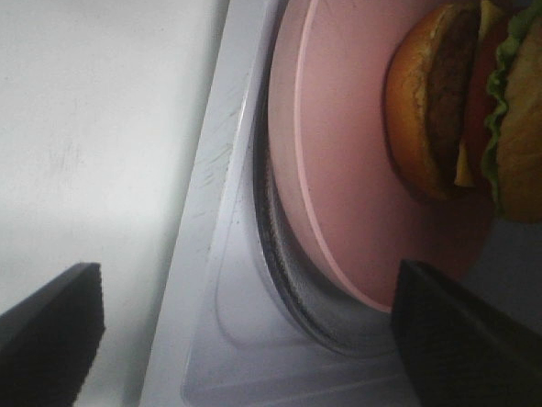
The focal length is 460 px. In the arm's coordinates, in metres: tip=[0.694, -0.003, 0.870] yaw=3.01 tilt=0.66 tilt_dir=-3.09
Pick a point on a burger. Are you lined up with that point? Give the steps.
Burger: at (463, 87)
Going straight down, the gripper lands at: (87, 192)
Error right in the image ≈ 0.149 m
Error up in the image ≈ 0.048 m
Image right, in the arm's axes = (cos(yaw), sin(yaw)) = (cos(3.01), sin(3.01)) = (-0.991, 0.131)
Image up, in the arm's axes = (-sin(yaw), cos(yaw)) = (-0.131, -0.991)
Move = error right × image right + error up × image up = 0.149 × (-0.991, 0.131) + 0.048 × (-0.131, -0.991) = (-0.154, -0.028) m
Goal = tip + move = (0.694, -0.003) + (-0.154, -0.028) = (0.540, -0.031) m
Distance to move = √((-0.154)² + (-0.028)²) = 0.157 m
Lined up (within 0.02 m)? 0.157 ≥ 0.02, so no
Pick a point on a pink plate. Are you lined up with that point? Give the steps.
Pink plate: at (357, 221)
Going straight down, the gripper lands at: (87, 192)
Error right in the image ≈ 0.117 m
Error up in the image ≈ -0.021 m
Image right, in the arm's axes = (cos(yaw), sin(yaw)) = (cos(3.01), sin(3.01)) = (-0.991, 0.131)
Image up, in the arm's axes = (-sin(yaw), cos(yaw)) = (-0.131, -0.991)
Move = error right × image right + error up × image up = 0.117 × (-0.991, 0.131) + (-0.021) × (-0.131, -0.991) = (-0.113, 0.036) m
Goal = tip + move = (0.694, -0.003) + (-0.113, 0.036) = (0.581, 0.033) m
Distance to move = √((-0.113)² + 0.036²) = 0.119 m
Lined up (within 0.02 m)? 0.119 ≥ 0.02, so no
